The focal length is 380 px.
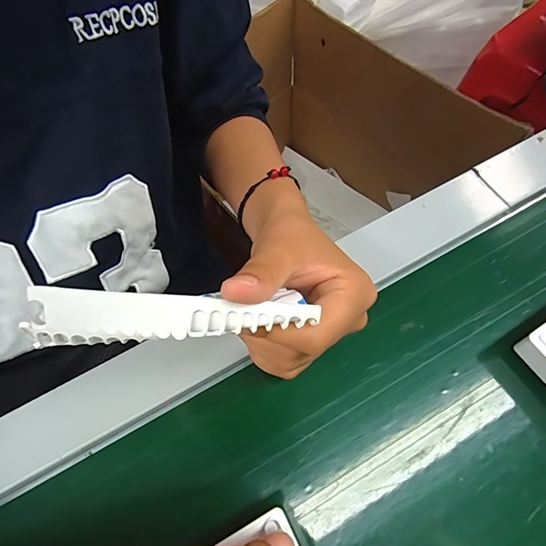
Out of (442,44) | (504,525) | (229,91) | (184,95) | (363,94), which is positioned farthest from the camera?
(442,44)

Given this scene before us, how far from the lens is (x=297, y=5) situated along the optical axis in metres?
0.791

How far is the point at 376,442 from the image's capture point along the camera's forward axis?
0.687ft

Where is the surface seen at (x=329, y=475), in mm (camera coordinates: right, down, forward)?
(30, 109, 203)

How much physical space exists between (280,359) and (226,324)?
0.043 m

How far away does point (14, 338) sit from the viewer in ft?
0.773

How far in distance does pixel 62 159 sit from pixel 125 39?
0.236 feet

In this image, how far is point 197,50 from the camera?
254mm

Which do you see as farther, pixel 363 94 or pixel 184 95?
pixel 363 94

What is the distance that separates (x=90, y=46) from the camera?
0.187m

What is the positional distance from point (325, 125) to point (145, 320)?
91.5 centimetres

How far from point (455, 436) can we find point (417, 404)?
0.024 meters

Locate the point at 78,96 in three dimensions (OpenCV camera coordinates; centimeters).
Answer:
(-10.1, -9.2, 19.5)

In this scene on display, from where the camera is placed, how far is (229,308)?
0.470ft

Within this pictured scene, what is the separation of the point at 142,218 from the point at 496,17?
125.0 centimetres

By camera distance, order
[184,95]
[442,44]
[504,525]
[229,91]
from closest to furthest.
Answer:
[504,525] < [184,95] < [229,91] < [442,44]

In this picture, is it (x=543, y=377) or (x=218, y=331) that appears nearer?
(x=218, y=331)

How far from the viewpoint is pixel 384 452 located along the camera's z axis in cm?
20.8

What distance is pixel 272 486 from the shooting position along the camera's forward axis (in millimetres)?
202

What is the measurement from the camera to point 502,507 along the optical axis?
7.65 inches

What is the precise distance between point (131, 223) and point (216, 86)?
4.99 inches

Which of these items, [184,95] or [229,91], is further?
[229,91]

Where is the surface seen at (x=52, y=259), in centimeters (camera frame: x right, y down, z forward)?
(-13.4, -0.8, 22.9)
